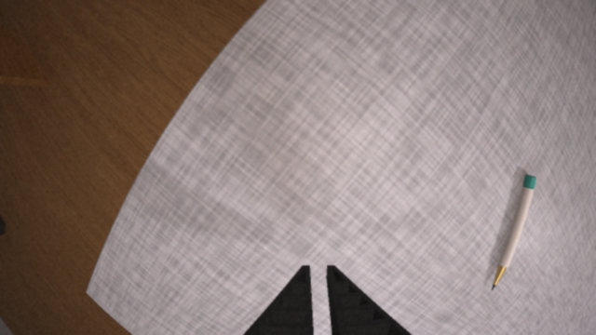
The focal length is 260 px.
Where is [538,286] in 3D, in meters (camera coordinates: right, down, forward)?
(0.252, 0.124, 0.174)

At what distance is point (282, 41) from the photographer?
149 millimetres

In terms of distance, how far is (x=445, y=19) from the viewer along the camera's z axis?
14.2 cm

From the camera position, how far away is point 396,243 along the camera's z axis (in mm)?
167

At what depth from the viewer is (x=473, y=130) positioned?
0.505 ft

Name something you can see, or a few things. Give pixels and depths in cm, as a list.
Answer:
- pen (516,226): 15.5 cm

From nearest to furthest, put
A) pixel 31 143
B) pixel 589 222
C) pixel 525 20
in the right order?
pixel 525 20
pixel 589 222
pixel 31 143

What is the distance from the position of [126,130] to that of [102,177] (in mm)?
295

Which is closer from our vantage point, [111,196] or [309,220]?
[309,220]

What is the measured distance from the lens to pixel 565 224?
0.536 ft

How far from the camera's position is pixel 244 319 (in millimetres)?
180

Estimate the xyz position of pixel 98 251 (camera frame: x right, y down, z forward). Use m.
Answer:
(-1.154, 0.487, 1.168)

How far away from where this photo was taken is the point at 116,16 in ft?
3.169

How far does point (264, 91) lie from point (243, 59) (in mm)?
25

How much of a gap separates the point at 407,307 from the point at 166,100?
1.155 metres

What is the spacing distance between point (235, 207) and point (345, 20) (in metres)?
0.138

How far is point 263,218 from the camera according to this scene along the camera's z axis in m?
0.166
